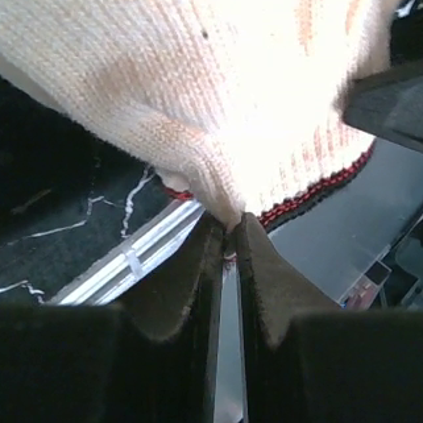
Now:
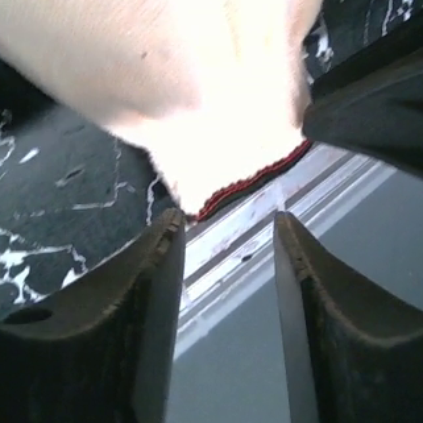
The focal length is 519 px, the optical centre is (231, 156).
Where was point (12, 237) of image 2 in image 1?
out of view
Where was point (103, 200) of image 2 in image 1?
[72, 221]
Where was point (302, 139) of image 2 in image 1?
moved
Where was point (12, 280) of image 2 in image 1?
out of view
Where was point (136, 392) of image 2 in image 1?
on the gripper
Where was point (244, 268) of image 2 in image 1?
hidden
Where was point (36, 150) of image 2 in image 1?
out of view
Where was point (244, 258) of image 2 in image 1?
hidden
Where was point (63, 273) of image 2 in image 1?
hidden
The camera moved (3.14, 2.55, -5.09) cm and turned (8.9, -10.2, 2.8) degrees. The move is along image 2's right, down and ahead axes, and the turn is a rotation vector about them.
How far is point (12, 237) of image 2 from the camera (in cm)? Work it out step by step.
Same point in image 1: out of view, so can't triangulate
Depth ~ 17.6 cm
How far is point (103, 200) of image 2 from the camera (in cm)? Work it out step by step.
Same point in image 1: (72, 221)
Lens distortion: small
With the camera's turn undone = (72, 221) rotated by (-8.9, 10.2, -2.8) degrees = (171, 307)
Disparity in y = 307 - 200 = 107 px
Pixels from centre = 307 - 156 = 151 px
Depth = (focal length * move down - pixels from centre * move ahead) / disparity = (519 * 2.55 - 151 * (-5.09)) / 107 = (1323.45 - (-768.59)) / 107 = 2092.04 / 107 = 19.6 cm
